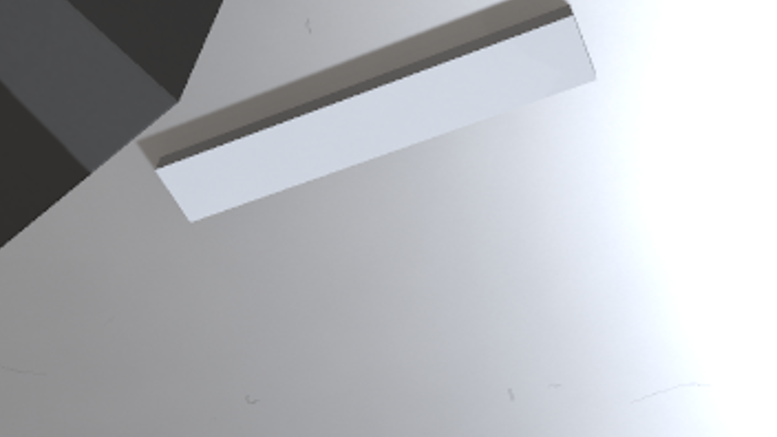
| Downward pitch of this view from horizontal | 53° |
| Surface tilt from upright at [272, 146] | 90° |
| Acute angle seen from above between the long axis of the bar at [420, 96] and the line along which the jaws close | 23° |
